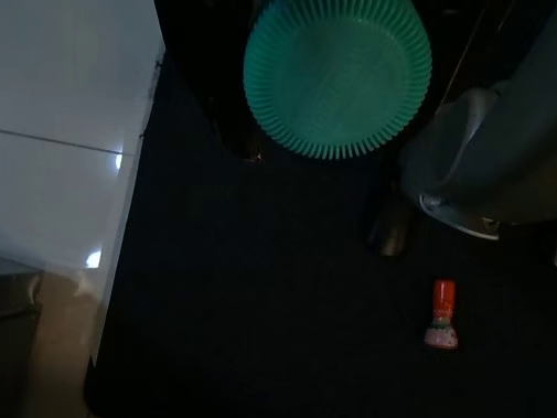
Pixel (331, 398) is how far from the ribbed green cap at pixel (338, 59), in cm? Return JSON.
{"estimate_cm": 58.1}
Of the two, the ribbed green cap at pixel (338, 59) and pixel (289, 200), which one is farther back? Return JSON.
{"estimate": "pixel (289, 200)"}
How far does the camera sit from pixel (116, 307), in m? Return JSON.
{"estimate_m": 0.607}
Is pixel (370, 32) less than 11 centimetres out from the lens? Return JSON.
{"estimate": true}
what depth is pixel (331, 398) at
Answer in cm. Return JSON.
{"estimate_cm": 57.5}
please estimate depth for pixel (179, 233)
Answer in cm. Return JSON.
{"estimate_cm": 60.1}
